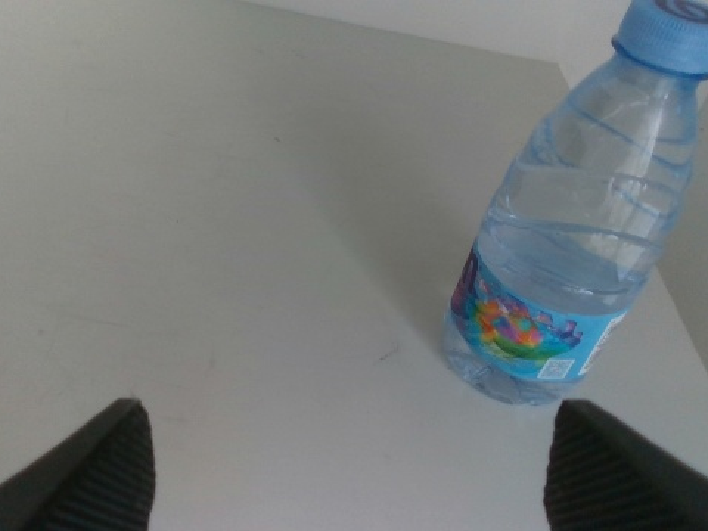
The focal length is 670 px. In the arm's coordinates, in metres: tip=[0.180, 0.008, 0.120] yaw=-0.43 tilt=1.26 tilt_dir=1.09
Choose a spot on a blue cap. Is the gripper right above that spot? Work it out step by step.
Blue cap: pixel (676, 31)
Spot straight below the gripper: below the image
Error right in the image ≈ 0.089 m
Error up in the image ≈ 0.122 m
Image right, in the arm's axes = (cos(yaw), sin(yaw)) = (cos(-0.43), sin(-0.43)) = (0.909, -0.417)
Image up, in the arm's axes = (-sin(yaw), cos(yaw)) = (0.417, 0.909)
Move = error right · image right + error up · image up = 0.089 · (0.909, -0.417) + 0.122 · (0.417, 0.909) = (0.132, 0.074) m
New position = tip + move = (0.180, 0.008) + (0.132, 0.074) = (0.312, 0.082) m
Length of the move = √(0.132² + 0.074²) = 0.151 m
Lined up (within 0.02 m)? 0.151 ≥ 0.02, so no
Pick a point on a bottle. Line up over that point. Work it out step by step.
Bottle: pixel (587, 201)
Spot straight below the gripper: below the image
Error right in the image ≈ 0.086 m
Error up in the image ≈ 0.119 m
Image right, in the arm's axes = (cos(yaw), sin(yaw)) = (cos(-0.43), sin(-0.43)) = (0.909, -0.417)
Image up, in the arm's axes = (-sin(yaw), cos(yaw)) = (0.417, 0.909)
Move = error right · image right + error up · image up = 0.086 · (0.909, -0.417) + 0.119 · (0.417, 0.909) = (0.128, 0.072) m
New position = tip + move = (0.180, 0.008) + (0.128, 0.072) = (0.308, 0.080) m
Length of the move = √(0.128² + 0.072²) = 0.147 m
Lined up before the move (within 0.02 m)? 0.147 ≥ 0.02, so no
